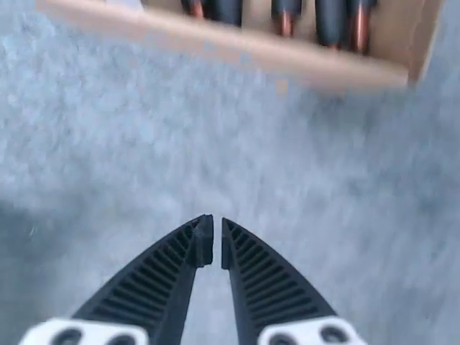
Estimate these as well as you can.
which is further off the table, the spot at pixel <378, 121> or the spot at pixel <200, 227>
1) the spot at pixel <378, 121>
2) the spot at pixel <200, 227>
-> 2
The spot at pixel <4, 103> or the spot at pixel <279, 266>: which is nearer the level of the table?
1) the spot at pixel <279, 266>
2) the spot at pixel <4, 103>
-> 2
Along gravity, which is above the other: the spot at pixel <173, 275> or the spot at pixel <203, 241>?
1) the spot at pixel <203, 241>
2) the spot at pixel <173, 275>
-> 2
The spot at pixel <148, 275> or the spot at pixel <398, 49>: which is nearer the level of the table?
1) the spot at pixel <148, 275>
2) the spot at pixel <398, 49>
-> 2
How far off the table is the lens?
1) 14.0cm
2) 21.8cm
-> 2
